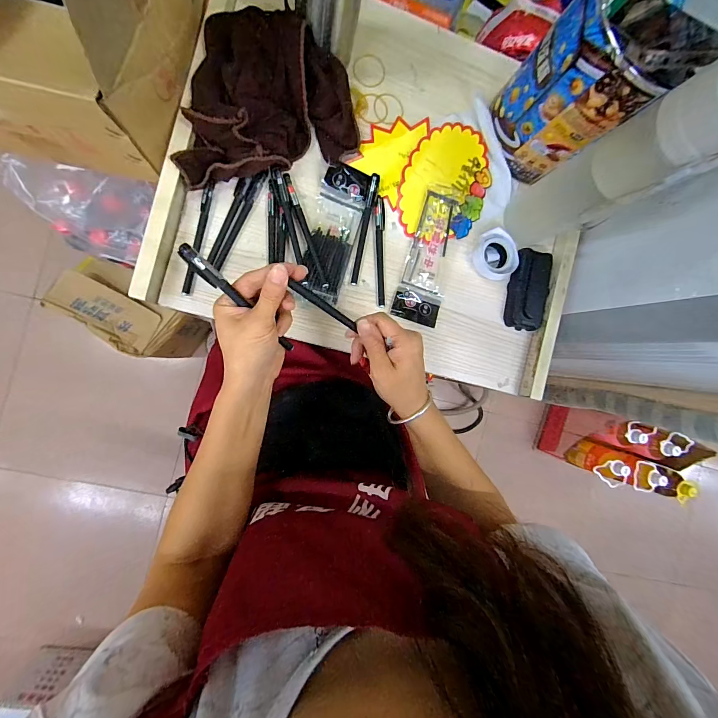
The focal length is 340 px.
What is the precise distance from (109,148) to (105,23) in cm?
12.3

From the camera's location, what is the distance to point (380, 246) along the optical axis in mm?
443

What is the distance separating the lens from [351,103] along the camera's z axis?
41.8 cm

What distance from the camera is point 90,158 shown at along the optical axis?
362 millimetres

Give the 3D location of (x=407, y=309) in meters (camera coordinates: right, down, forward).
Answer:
(0.063, -0.066, 0.455)

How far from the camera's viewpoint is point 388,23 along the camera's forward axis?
42.8 centimetres

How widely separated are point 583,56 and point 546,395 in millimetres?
646

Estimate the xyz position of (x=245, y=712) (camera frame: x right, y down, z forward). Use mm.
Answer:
(-60, 185, 181)

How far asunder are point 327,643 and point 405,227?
42.7 centimetres

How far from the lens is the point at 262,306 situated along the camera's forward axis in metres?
0.305

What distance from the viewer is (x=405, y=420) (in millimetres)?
379

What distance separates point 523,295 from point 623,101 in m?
0.213

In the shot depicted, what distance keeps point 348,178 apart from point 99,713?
0.491 m

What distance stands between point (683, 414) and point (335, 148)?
64.6 centimetres

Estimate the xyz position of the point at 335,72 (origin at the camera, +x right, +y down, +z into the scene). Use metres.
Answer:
(-0.028, -0.327, 0.386)

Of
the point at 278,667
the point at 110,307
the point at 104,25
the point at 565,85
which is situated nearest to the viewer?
the point at 278,667

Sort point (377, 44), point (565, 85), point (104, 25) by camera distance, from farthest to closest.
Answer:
point (377, 44) > point (565, 85) > point (104, 25)

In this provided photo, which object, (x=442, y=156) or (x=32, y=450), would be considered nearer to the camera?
(x=442, y=156)

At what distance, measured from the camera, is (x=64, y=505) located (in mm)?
986

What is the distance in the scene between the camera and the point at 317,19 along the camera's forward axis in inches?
14.03

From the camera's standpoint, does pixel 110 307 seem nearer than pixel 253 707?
No

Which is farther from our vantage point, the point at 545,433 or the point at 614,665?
the point at 545,433

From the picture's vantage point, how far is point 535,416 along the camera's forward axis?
1.221 meters
